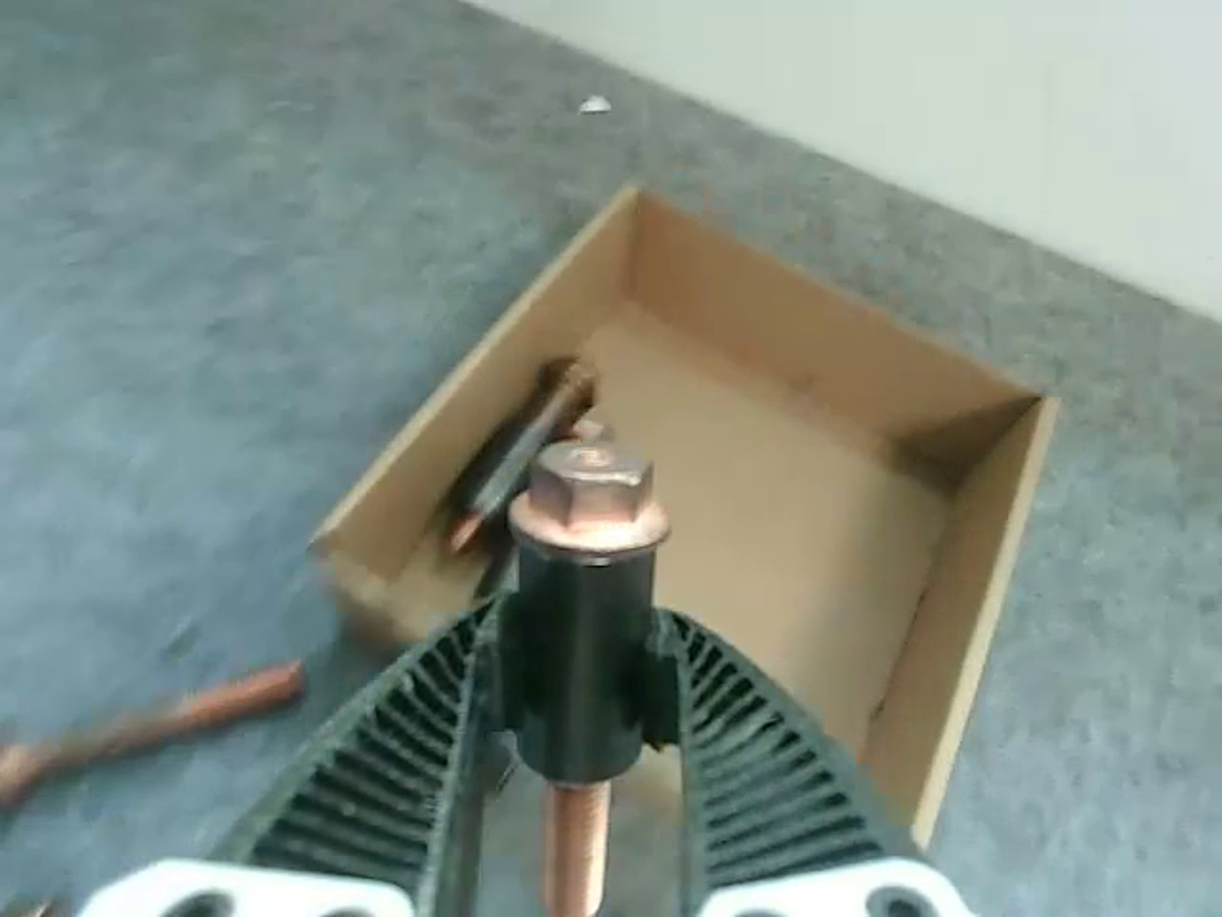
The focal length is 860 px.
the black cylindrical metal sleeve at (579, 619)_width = 1.7 cm
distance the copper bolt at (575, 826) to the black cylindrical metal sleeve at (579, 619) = 3.7 cm
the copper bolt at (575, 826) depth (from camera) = 12.7 cm
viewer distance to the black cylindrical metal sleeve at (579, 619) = 11.1 cm
